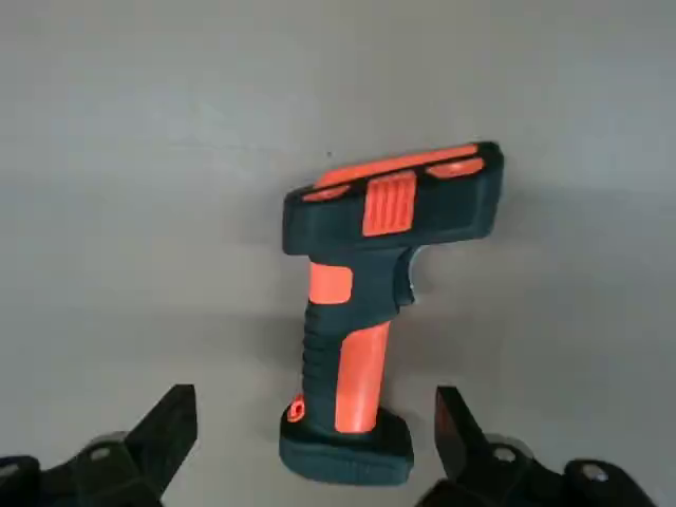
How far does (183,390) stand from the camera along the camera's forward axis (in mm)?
132

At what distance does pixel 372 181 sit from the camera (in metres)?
0.19

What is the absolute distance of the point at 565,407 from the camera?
0.26 meters

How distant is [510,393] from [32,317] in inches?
11.89

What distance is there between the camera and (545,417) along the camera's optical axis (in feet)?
0.85

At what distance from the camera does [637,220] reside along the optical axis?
231 millimetres

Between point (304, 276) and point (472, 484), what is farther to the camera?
point (304, 276)

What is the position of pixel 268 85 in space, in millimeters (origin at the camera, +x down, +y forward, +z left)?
(-94, 220, 38)

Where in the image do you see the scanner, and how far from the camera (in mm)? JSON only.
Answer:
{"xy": [379, 306], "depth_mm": 205}

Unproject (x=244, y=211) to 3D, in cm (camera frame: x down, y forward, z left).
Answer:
(-2.7, 23.5, 5.5)

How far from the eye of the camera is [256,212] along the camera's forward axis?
23.5cm

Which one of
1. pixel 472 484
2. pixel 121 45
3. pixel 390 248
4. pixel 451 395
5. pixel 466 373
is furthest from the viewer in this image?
pixel 466 373

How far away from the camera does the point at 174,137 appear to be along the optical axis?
22.7 cm

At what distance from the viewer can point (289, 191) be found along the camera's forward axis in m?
0.23

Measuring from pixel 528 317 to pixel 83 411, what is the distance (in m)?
0.29

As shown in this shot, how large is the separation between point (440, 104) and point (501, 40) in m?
0.04

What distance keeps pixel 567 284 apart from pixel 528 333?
3.7 cm

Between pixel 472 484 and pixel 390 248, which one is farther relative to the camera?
pixel 390 248
